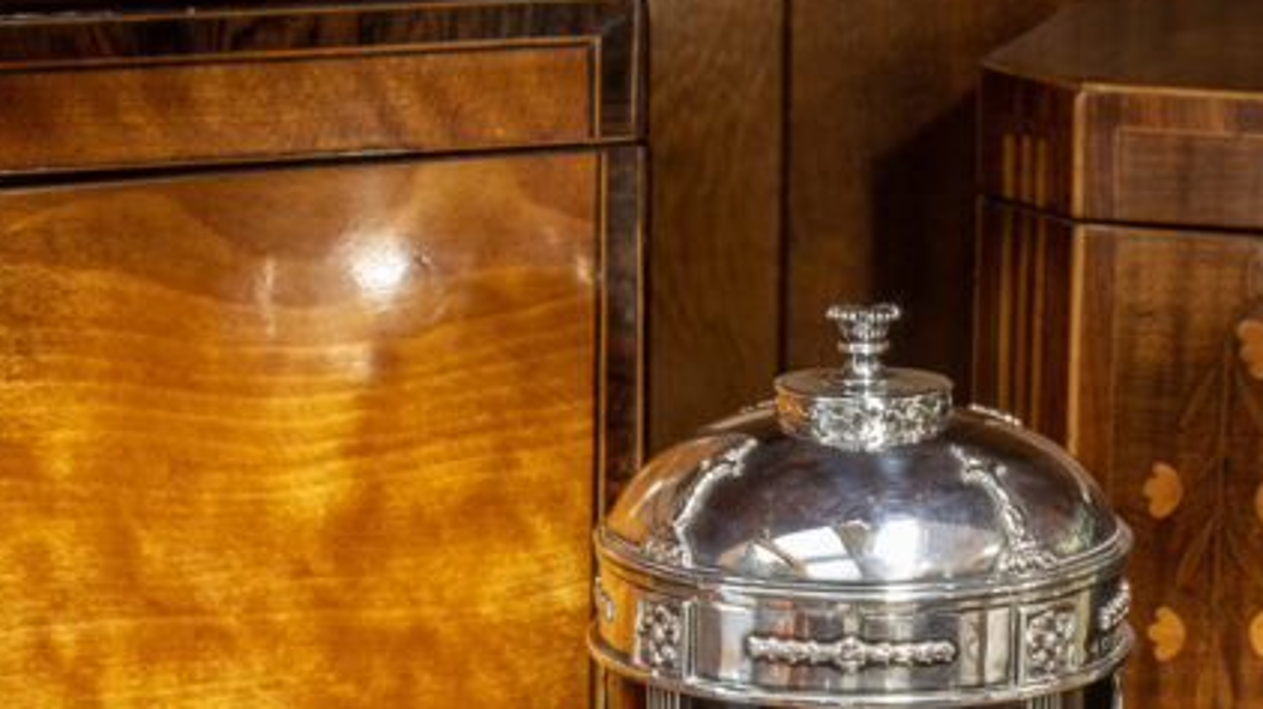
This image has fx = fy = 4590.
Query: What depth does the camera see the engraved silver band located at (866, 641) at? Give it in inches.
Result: 29 in
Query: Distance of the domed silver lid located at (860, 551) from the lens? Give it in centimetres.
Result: 74 cm
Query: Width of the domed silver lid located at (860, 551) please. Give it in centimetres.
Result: 9 cm
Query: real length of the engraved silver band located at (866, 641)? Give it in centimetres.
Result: 9 cm
